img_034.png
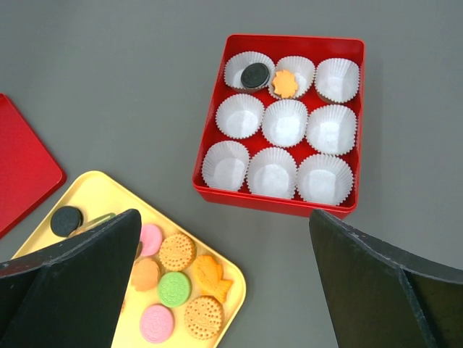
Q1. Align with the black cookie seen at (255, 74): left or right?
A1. Right.

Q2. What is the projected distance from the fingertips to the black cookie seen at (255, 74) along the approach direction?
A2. Roughly 33.0 centimetres.

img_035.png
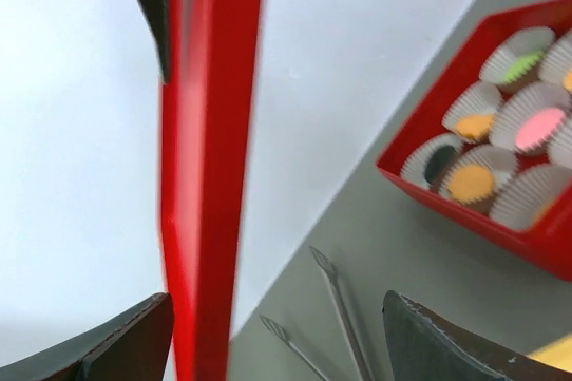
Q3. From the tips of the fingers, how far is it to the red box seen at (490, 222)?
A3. Roughly 21.6 centimetres.

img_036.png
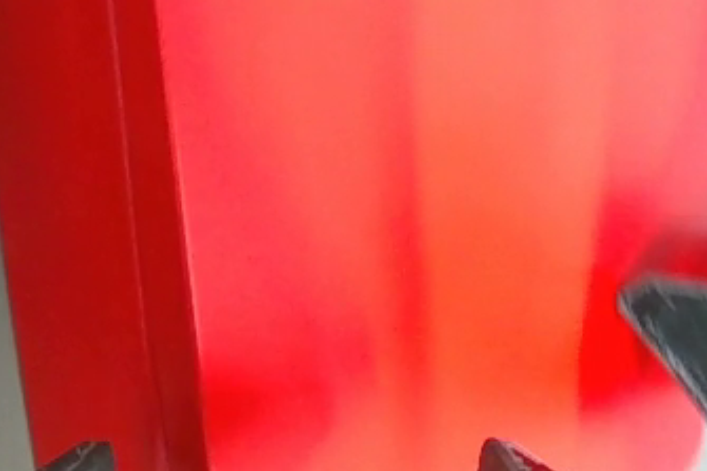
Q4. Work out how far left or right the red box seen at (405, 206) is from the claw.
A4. 2.2 centimetres to the right.

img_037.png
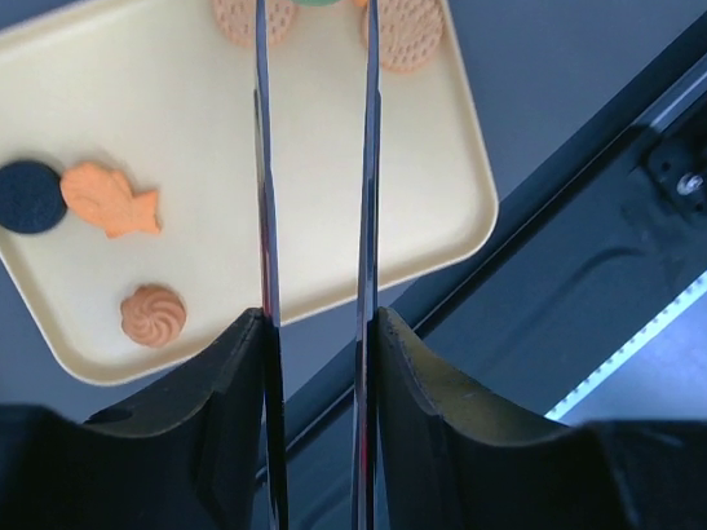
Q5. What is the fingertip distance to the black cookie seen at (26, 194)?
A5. Roughly 24.2 centimetres.

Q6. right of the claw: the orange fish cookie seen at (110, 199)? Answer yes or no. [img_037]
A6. No.

